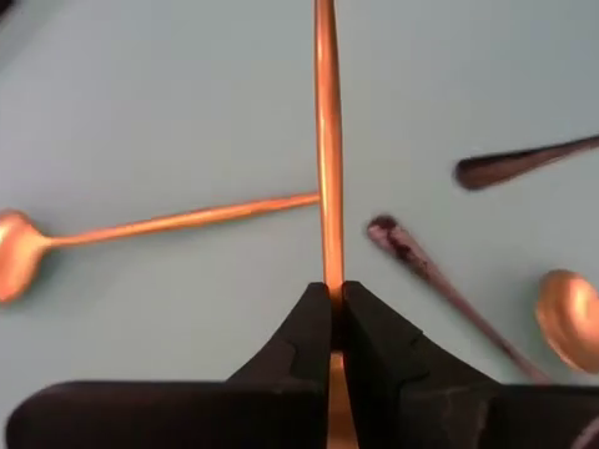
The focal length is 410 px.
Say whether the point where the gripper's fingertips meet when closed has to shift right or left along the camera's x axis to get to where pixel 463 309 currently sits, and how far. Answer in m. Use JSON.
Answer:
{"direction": "right", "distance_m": 0.074}

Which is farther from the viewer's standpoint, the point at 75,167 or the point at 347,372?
the point at 75,167

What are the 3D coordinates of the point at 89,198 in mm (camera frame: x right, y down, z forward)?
(-119, -14, 226)

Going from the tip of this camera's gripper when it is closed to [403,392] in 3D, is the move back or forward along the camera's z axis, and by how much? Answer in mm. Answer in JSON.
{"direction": "back", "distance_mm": 52}

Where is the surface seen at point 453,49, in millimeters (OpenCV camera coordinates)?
(99, -113, 262)

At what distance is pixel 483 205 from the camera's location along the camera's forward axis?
226 millimetres

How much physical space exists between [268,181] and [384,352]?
0.171 metres

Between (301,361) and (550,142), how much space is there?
0.787 feet

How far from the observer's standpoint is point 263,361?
0.064m

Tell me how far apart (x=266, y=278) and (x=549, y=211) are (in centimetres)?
16.1

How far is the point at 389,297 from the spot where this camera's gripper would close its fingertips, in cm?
10.7

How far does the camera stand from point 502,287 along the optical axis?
8.27 inches

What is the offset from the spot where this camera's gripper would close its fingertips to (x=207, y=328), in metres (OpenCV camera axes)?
(-0.055, 0.032, 0.093)

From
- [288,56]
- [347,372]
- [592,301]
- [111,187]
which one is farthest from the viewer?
[288,56]

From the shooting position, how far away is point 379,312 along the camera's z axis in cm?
8.6

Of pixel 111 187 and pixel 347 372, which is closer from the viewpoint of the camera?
pixel 347 372

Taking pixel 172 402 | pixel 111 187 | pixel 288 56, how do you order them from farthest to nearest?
pixel 288 56 → pixel 111 187 → pixel 172 402

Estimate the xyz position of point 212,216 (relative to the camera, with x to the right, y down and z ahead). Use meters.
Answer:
(-0.046, -0.004, 0.214)

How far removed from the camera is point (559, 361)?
0.648 ft

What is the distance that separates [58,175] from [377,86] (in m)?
0.197

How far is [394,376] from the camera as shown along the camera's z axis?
0.200 feet

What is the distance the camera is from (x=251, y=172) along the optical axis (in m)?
0.231

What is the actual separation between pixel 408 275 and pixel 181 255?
0.121 meters

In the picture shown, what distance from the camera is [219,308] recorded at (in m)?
0.206

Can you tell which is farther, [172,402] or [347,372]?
[347,372]

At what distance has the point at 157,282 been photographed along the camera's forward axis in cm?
21.0
